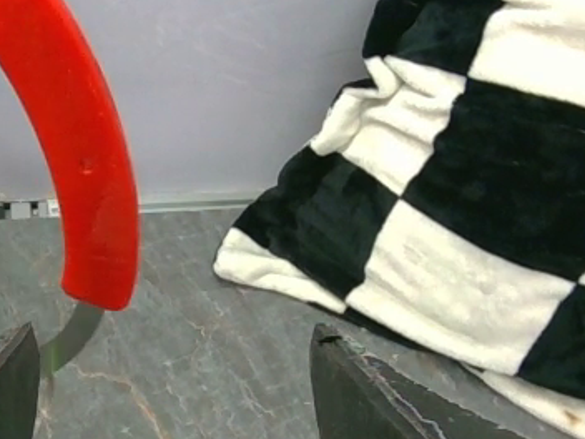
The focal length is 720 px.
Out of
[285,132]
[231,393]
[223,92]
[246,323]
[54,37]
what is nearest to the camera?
[54,37]

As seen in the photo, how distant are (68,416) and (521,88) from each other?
1.474 feet

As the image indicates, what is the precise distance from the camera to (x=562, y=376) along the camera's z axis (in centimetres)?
66.9

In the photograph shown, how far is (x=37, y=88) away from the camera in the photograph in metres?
0.131

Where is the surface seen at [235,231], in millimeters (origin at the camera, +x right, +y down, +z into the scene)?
(-62, 13, 752)

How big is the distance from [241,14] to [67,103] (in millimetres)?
638

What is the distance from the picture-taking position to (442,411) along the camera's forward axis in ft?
0.332

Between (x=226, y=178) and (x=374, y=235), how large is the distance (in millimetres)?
248

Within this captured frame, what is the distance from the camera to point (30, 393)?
133mm

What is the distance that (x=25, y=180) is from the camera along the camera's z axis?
0.774 m

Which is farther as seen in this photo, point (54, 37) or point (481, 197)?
point (481, 197)

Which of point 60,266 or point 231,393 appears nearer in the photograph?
point 231,393

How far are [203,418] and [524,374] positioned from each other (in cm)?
28.9

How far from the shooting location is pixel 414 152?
65.9 cm

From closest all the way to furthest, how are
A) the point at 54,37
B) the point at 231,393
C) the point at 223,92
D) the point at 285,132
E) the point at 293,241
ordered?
the point at 54,37 → the point at 231,393 → the point at 293,241 → the point at 223,92 → the point at 285,132

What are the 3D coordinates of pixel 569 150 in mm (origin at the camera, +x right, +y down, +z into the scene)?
(211, -52, 601)

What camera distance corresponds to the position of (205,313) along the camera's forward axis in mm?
682

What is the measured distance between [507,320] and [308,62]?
34.4cm

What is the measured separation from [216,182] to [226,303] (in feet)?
0.674

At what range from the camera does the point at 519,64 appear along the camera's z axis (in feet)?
1.994

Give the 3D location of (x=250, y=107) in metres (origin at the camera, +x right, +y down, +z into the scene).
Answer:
(-0.050, -0.125, 0.818)

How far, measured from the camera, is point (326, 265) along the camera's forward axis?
71.9 cm

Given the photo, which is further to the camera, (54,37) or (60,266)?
(60,266)
